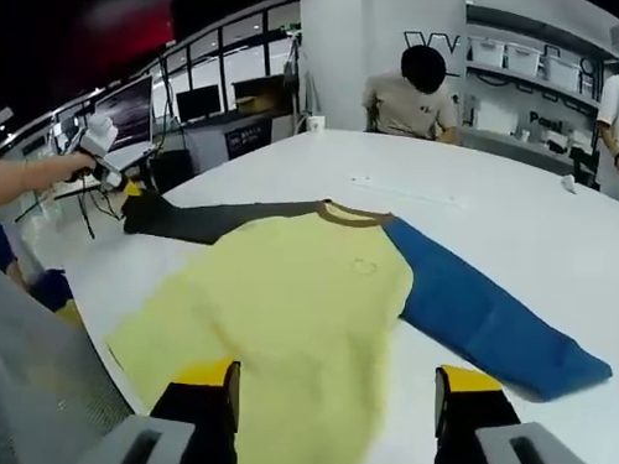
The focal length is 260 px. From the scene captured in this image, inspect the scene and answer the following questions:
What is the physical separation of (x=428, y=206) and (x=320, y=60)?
2511 mm

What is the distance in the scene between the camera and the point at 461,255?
337 mm

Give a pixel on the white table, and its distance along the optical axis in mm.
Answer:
(511, 235), 367 mm

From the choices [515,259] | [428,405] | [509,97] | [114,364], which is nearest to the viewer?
[428,405]

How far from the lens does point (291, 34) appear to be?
2900 millimetres

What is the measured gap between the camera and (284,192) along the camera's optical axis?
0.57 metres

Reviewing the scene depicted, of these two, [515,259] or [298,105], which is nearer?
[515,259]

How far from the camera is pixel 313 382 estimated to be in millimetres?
204

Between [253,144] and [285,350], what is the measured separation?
238.2cm

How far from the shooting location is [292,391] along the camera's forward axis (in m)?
0.20

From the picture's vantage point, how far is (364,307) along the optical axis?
0.903 feet

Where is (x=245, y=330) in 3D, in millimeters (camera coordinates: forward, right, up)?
(261, -70, -105)

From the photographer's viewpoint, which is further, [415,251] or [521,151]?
[521,151]

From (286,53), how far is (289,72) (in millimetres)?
1128

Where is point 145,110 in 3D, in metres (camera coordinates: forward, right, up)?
(0.642, -0.519, 0.388)

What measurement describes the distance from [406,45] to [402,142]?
2004mm

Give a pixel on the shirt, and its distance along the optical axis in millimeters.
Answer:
[289,334], 254 millimeters

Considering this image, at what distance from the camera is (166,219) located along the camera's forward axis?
0.52m

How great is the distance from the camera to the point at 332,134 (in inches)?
43.81
